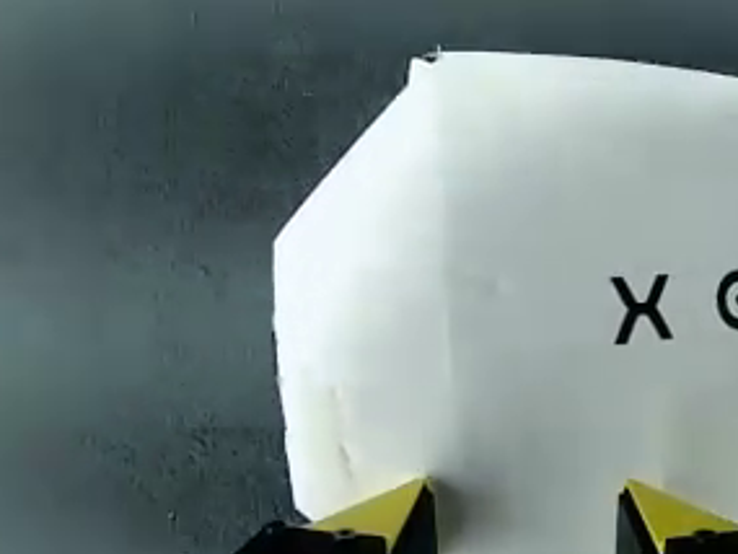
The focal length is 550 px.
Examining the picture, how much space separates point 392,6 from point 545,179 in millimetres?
90

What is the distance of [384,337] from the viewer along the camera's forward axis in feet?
0.36

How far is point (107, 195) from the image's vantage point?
0.522 feet

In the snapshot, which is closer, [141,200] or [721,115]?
[721,115]

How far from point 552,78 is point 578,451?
78 millimetres

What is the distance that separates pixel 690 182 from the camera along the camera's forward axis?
0.333ft

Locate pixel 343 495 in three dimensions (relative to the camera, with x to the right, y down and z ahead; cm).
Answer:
(-0.8, 4.9, 11.8)

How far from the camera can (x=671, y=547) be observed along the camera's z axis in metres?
0.07

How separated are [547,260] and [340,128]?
0.08 m

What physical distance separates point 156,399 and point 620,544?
13.2 cm

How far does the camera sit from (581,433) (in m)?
0.10

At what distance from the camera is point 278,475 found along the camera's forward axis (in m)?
0.15

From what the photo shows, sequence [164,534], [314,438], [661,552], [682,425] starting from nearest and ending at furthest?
[661,552] < [682,425] < [314,438] < [164,534]

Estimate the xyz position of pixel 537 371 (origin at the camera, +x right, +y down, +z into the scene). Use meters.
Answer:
(0.032, 0.018, 0.101)

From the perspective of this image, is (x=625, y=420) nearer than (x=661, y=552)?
No

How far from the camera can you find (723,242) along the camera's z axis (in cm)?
10.0

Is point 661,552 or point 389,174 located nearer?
point 661,552

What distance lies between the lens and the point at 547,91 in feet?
0.34

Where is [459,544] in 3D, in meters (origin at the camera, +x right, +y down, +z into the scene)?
(0.016, 0.055, 0.102)

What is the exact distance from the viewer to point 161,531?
0.15 meters

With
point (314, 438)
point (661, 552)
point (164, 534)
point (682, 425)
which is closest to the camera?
point (661, 552)
